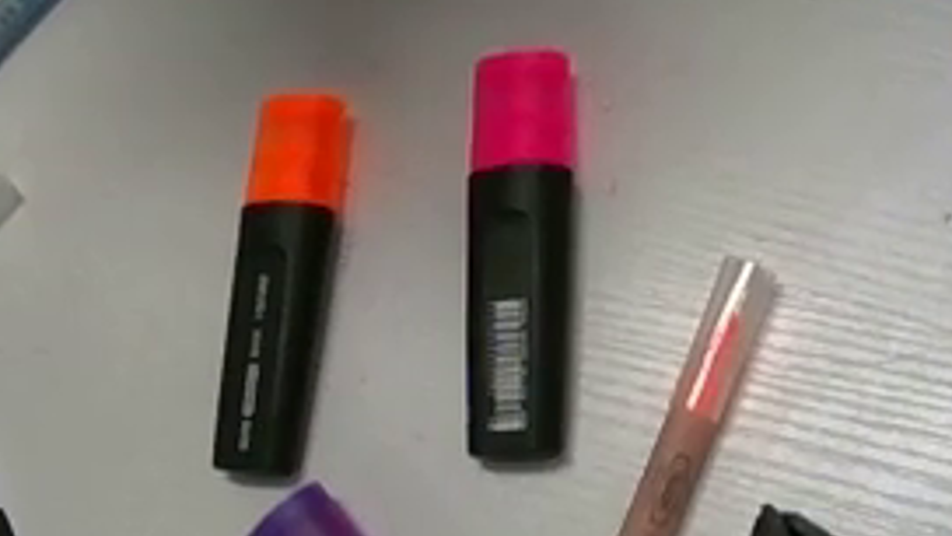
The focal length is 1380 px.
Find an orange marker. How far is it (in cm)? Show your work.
Location: (302, 155)
Edges: (251, 473), (310, 96)
Apparent span = sqrt((310 - 251)^2 + (473 - 96)^2) = 382 px
Actual span ≈ 10.5 cm
Depth = focal length * actual span / apparent span = 1380 * 10.5 / 382 = 37.9 cm
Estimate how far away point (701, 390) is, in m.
0.321
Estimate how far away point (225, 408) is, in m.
0.368
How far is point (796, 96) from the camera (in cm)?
33.6
